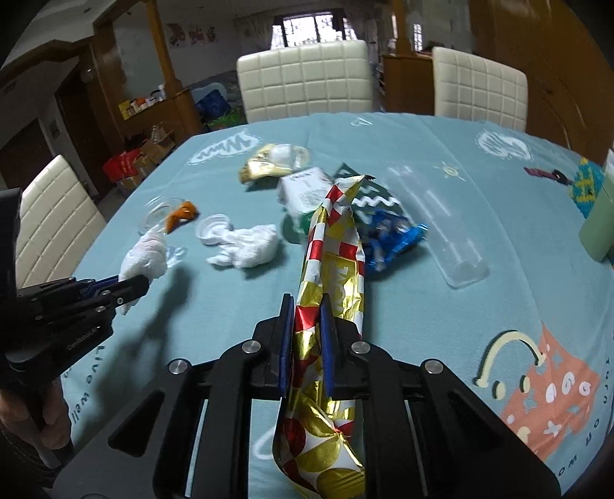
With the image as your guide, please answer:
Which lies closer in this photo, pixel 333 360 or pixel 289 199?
pixel 333 360

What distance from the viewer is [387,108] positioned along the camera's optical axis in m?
1.667

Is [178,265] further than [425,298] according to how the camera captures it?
Yes

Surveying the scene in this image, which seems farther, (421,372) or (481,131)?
(481,131)

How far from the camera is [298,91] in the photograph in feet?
1.977

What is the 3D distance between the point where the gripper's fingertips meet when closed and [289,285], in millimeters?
73

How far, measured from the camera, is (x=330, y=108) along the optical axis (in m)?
0.623

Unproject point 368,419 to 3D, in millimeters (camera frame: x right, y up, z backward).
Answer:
(16, -44, -47)

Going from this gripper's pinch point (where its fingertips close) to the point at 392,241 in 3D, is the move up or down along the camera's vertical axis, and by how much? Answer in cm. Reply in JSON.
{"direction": "up", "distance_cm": 4.0}

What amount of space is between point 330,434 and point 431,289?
14.4 centimetres

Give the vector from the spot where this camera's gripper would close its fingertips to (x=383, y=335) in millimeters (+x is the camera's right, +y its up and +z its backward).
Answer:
(55, -28, -27)

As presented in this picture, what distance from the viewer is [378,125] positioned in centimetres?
42.5

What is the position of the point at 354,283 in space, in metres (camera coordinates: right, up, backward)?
(0.028, -0.021, -0.134)

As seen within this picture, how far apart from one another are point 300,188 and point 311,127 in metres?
0.299

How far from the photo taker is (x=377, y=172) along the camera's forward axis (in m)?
0.300

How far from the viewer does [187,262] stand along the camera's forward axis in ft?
0.778

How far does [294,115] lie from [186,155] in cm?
35.7

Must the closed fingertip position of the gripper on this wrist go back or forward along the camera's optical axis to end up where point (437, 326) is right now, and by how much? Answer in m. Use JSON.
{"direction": "forward", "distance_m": 0.023}

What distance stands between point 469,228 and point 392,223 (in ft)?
0.349

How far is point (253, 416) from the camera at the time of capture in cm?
12.8

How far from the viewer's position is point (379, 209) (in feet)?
0.819

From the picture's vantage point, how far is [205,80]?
3083 mm

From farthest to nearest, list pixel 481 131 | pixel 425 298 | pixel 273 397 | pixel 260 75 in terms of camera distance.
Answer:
pixel 260 75 > pixel 481 131 > pixel 425 298 > pixel 273 397

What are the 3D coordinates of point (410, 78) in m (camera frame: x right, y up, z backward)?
(0.802, 1.292, -1.350)

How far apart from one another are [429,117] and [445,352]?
1.763ft

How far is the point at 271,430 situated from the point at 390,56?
2085 millimetres

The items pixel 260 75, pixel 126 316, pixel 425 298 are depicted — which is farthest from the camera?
pixel 260 75
